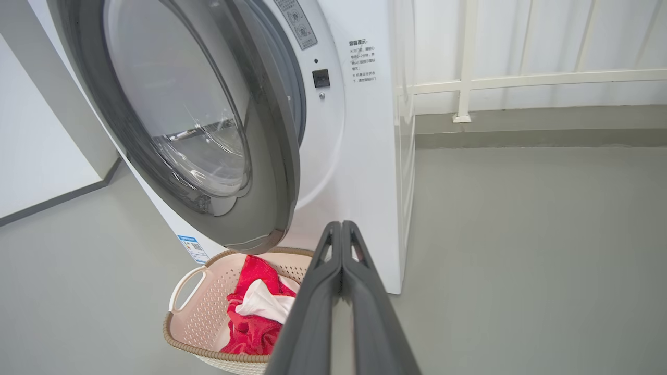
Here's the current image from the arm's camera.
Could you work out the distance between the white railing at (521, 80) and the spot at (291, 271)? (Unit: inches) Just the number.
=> 44.8
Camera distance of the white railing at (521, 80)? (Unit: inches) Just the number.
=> 39.0
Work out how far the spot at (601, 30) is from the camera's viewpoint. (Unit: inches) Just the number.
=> 32.9
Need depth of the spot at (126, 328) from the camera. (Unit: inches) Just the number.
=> 24.9
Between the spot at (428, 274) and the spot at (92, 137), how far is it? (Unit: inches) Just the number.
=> 70.0
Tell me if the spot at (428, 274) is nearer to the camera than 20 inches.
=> No
